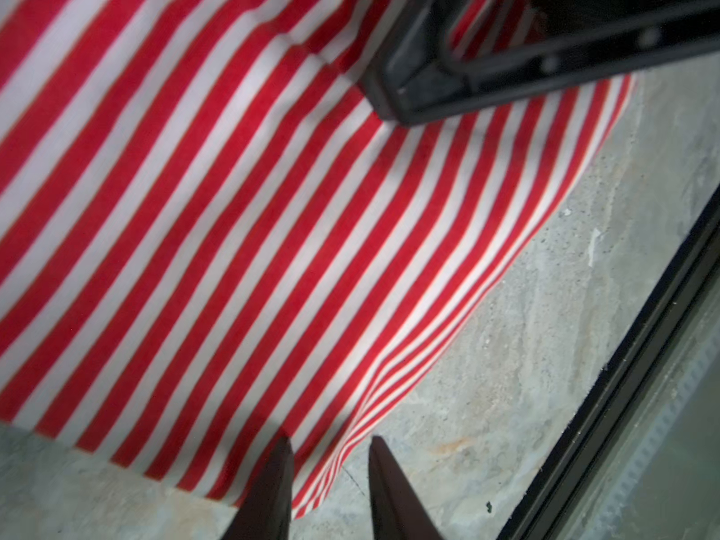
The range from the camera to the spot at pixel (x=76, y=101) is 61 millimetres.
Between the spot at pixel (x=274, y=144) and the spot at pixel (x=194, y=453), the distance is 100 millimetres.
In the real scene, the spot at pixel (x=76, y=101) and the spot at pixel (x=245, y=447) are separated by 106 millimetres, point to point.
In this image, the depth of the spot at pixel (x=330, y=70) is roughly 81 millimetres.
The distance from the camera to the spot at pixel (x=430, y=418) comes out to 168 millimetres.
The camera sees the spot at pixel (x=245, y=447) at a depth of 104 millimetres.
